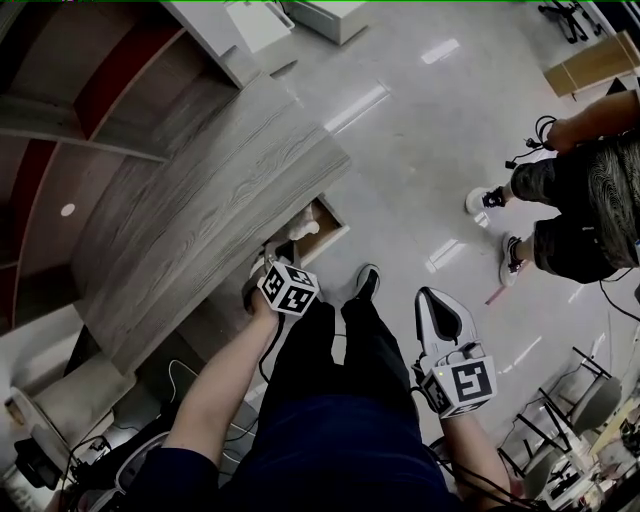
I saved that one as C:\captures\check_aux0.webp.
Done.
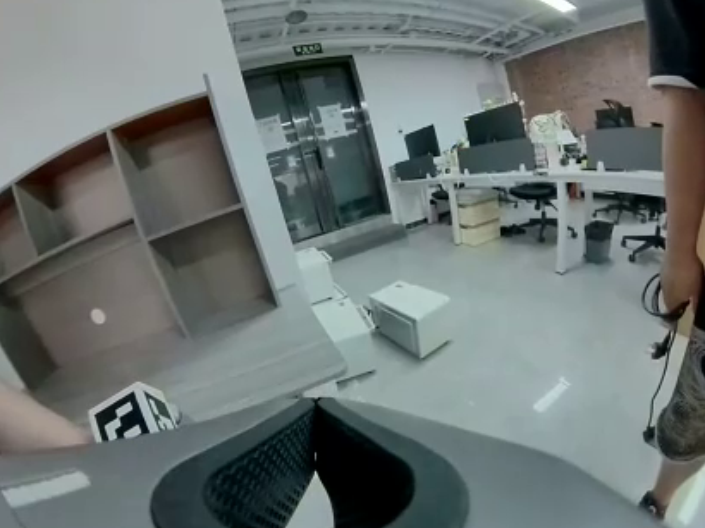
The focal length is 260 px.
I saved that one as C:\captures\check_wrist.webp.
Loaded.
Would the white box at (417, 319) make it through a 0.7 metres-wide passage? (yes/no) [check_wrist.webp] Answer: yes
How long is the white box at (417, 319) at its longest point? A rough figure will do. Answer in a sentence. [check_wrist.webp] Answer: Based on the photo, the length of the white box at (417, 319) is estimated at 0.5 metres.
